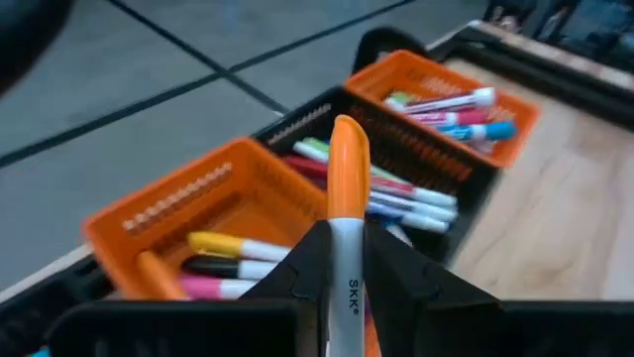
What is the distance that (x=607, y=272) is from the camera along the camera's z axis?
0.812 feet

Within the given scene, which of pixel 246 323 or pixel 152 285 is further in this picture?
pixel 152 285

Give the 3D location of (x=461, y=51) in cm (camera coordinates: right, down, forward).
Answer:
(21.2, -19.4, 47.4)

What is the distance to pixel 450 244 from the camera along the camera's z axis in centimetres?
20.2

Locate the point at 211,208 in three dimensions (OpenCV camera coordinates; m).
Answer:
(-0.077, 0.019, 0.230)

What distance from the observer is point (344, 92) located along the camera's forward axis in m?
0.285

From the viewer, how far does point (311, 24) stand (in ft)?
8.465

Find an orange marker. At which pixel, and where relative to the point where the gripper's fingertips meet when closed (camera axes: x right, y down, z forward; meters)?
(348, 183), offset (0.000, -0.018, -0.001)

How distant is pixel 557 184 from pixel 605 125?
6.58 inches

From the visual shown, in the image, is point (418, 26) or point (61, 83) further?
point (418, 26)

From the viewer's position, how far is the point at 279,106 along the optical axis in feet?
5.814

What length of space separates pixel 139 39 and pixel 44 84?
0.671m

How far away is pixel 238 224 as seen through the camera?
0.238 meters

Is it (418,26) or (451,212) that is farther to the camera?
(418,26)

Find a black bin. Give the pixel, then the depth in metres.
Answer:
(406, 149), 0.272 metres

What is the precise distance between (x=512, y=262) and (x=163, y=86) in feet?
6.385

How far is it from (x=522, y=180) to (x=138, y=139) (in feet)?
5.213

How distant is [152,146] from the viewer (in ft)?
4.828

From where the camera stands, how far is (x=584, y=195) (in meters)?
0.304
